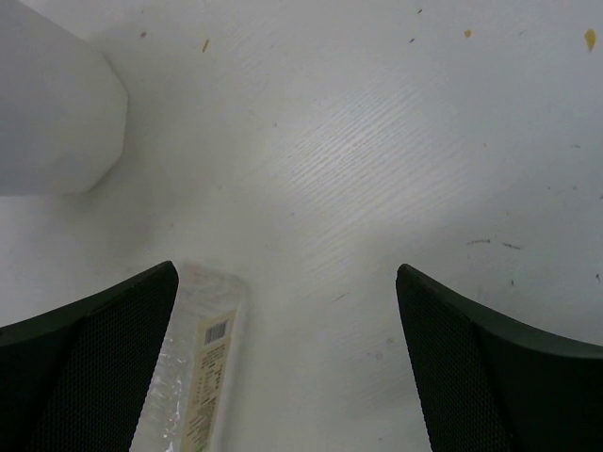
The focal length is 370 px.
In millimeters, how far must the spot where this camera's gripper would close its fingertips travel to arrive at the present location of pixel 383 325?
171

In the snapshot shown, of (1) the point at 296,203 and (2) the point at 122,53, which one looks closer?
(1) the point at 296,203

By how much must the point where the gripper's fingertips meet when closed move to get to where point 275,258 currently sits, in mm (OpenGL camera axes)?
(-17, -7, -175)

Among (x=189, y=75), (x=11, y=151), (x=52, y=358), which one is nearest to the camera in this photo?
(x=52, y=358)

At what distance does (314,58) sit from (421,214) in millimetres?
156

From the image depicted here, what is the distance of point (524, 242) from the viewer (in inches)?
10.11

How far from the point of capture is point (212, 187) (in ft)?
1.13

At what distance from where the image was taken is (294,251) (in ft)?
1.04

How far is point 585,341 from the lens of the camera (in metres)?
0.25

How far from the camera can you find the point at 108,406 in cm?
9.9

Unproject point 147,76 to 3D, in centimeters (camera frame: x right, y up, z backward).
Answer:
(-15.5, 15.6, -36.8)

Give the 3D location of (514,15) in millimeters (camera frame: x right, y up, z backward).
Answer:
(149, 151, -254)

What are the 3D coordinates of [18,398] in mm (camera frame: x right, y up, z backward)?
(-53, -31, -68)

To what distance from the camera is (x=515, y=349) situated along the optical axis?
6.9 centimetres

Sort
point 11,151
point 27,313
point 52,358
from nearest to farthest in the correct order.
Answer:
point 52,358, point 11,151, point 27,313

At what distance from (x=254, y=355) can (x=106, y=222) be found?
214mm

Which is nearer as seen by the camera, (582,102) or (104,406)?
(104,406)

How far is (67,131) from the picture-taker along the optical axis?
31.6 cm

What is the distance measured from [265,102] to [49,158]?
0.635ft

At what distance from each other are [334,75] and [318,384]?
25.9 cm

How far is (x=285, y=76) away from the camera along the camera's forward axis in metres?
0.32

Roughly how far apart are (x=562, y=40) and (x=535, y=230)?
129 mm

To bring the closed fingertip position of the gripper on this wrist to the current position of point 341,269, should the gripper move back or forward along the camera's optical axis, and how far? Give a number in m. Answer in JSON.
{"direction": "forward", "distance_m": 0.154}

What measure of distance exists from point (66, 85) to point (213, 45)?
5.14 inches

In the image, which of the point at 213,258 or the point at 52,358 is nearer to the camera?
the point at 52,358

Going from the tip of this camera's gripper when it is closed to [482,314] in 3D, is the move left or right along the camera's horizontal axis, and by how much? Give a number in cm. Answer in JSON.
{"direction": "right", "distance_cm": 5.3}

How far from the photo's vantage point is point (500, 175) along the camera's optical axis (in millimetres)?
261
